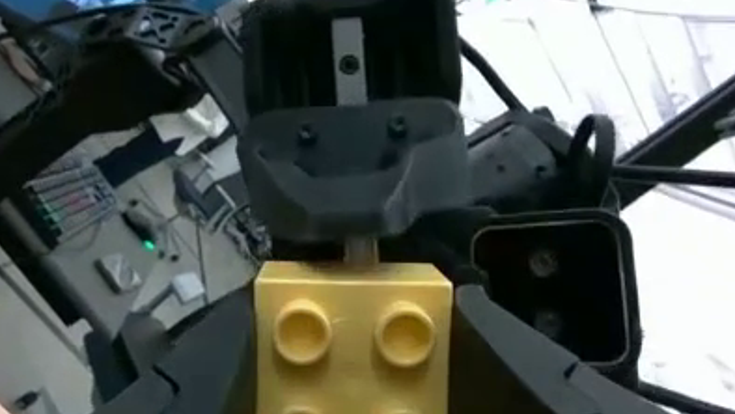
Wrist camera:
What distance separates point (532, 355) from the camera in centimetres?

Somewhere near 8.1 centimeters.

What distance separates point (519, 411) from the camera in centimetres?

Somewhere near 7.1 centimeters.

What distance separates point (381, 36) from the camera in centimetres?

Somewhere near 18.5 centimeters.

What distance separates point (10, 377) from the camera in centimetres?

Somewhere near 195.6 centimeters.

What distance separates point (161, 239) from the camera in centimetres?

Somewhere near 152.3 centimeters.

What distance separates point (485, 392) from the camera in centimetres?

Somewhere near 8.0 centimeters.

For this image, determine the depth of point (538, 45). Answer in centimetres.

It's 362.1 centimeters away.

